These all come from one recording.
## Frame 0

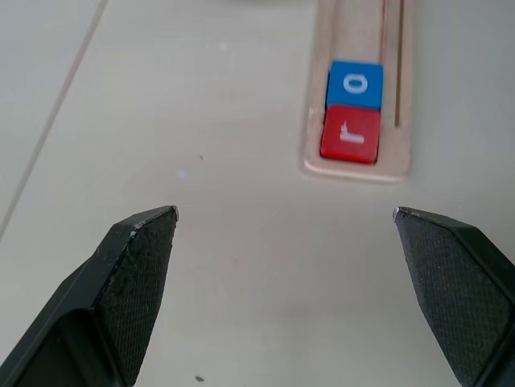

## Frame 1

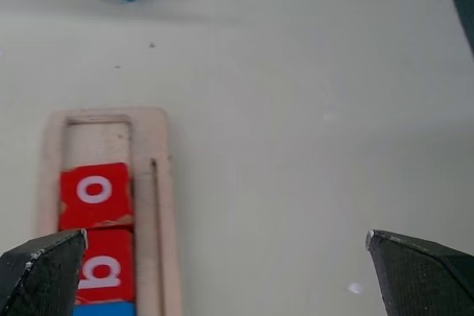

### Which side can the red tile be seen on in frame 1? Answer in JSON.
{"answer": "left"}

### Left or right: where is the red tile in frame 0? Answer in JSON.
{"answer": "right"}

